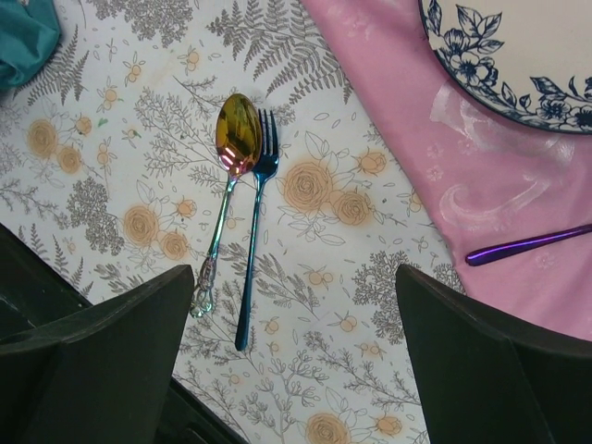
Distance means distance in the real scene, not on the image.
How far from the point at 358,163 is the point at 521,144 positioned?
11.4cm

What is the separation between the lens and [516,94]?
0.241 meters

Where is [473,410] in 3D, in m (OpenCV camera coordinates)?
(0.041, 0.043, 0.084)

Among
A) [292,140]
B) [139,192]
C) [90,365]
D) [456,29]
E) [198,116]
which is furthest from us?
[139,192]

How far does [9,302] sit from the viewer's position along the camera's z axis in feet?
1.364

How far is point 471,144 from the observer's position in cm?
25.6

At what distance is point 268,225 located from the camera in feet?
1.039

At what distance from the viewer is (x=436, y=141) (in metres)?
0.262

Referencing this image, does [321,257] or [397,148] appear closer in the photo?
[397,148]

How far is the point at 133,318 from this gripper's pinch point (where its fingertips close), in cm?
6.8

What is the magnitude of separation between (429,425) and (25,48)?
0.451 meters

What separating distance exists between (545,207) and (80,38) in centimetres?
43.1

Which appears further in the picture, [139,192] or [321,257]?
[139,192]

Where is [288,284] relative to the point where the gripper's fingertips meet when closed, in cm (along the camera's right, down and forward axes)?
(-0.6, 3.2, 16.9)

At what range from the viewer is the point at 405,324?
13.6cm

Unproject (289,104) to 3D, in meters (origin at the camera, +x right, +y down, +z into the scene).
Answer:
(-0.005, -0.101, 0.300)

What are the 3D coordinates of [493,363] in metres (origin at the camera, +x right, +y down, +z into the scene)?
(0.041, 0.029, 0.075)

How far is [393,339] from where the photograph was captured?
11.72 inches

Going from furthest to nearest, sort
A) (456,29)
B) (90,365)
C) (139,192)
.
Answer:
(139,192), (456,29), (90,365)

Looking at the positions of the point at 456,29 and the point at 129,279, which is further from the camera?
the point at 129,279

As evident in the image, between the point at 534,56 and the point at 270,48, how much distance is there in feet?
0.632

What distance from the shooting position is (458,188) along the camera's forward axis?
0.263m

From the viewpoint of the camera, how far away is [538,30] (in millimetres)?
239

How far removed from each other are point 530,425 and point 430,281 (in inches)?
2.23

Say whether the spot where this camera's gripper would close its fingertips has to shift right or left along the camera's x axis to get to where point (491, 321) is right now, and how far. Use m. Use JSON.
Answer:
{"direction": "right", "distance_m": 0.048}

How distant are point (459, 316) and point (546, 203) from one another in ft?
0.697

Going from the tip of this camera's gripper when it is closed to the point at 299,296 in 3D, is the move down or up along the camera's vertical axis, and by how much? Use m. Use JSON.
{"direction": "down", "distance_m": 0.042}
